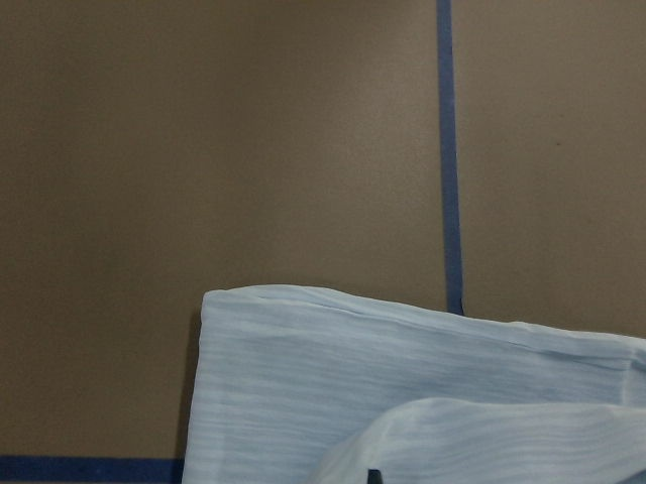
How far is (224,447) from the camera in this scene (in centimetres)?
20.3

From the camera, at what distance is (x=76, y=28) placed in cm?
24.3

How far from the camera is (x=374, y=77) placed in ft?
0.888

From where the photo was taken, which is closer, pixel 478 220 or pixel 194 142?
pixel 194 142

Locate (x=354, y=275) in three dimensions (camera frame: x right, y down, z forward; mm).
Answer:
(16, 16, 239)

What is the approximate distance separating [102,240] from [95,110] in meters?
0.068

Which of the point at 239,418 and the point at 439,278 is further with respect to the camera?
the point at 439,278

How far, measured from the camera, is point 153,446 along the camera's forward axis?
202 mm

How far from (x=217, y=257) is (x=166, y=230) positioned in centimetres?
2.8

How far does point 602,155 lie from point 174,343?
270 millimetres

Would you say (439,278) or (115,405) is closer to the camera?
(115,405)

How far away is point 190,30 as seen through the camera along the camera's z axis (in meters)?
0.255

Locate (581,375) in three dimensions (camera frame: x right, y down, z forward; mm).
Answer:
(135, 68, 245)

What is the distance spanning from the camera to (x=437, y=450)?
20.5cm

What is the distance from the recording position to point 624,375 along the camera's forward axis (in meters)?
0.249

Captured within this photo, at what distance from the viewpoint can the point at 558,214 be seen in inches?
10.71

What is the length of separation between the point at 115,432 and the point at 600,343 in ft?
0.802

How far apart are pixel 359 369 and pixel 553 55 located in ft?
0.778

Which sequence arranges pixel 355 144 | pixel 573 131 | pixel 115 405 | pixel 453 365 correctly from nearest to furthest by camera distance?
1. pixel 115 405
2. pixel 453 365
3. pixel 355 144
4. pixel 573 131

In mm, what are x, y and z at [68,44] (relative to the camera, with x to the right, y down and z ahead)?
(-131, -103, 240)

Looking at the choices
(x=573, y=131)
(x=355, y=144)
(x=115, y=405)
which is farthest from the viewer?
(x=573, y=131)

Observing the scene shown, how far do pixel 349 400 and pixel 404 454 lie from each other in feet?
0.108

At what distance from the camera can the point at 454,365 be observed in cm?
23.1
